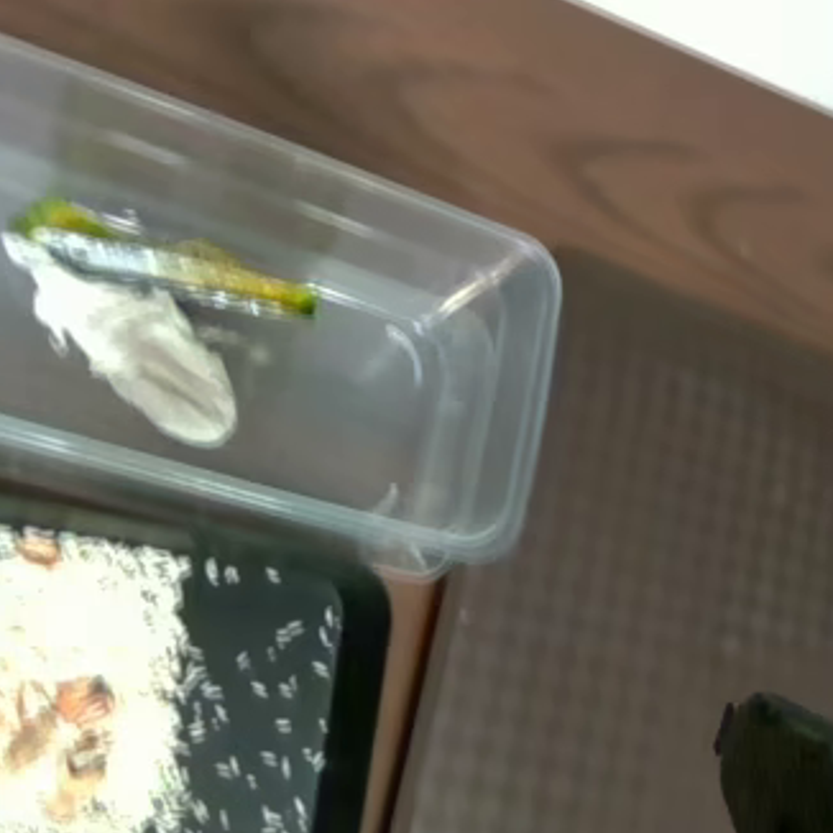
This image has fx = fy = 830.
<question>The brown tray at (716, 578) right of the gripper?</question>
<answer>yes</answer>
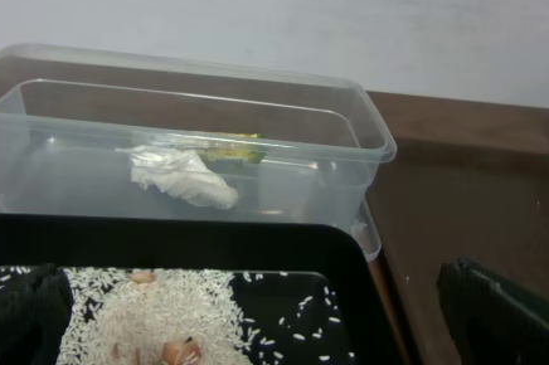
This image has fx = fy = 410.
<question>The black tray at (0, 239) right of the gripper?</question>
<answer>no</answer>
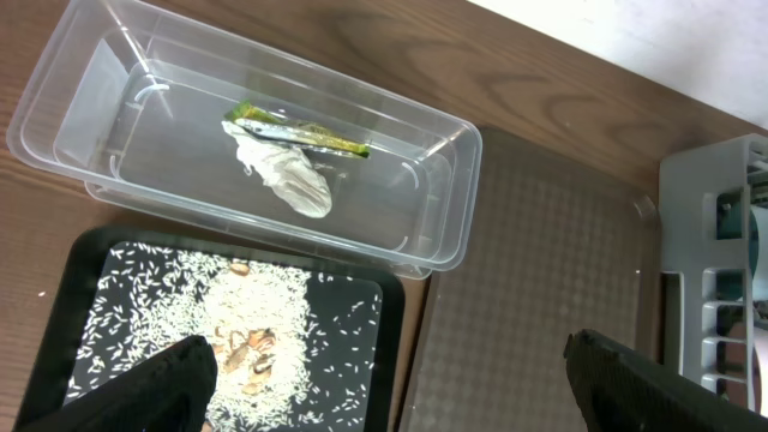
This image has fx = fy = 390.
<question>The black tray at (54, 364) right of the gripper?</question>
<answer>no</answer>
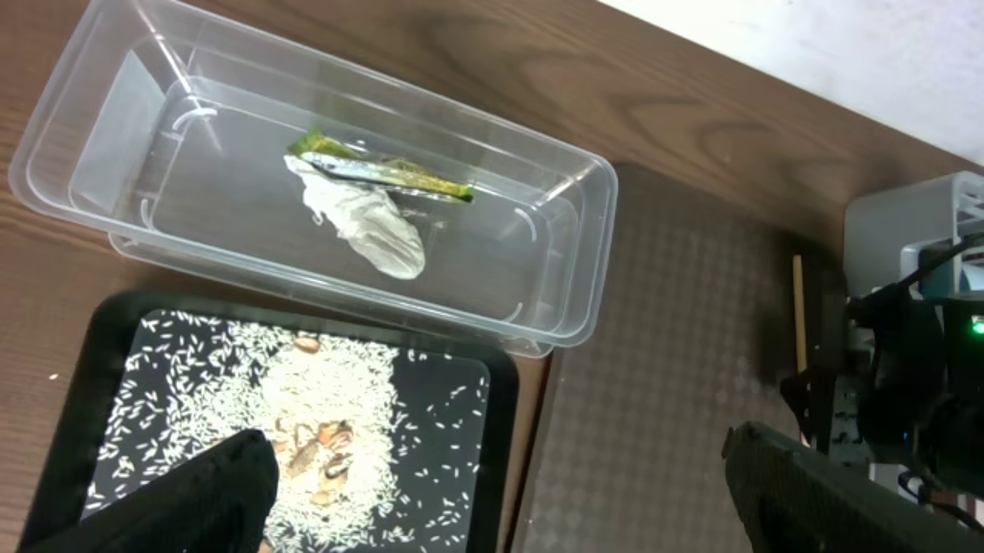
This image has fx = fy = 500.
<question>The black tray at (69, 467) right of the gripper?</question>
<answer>no</answer>
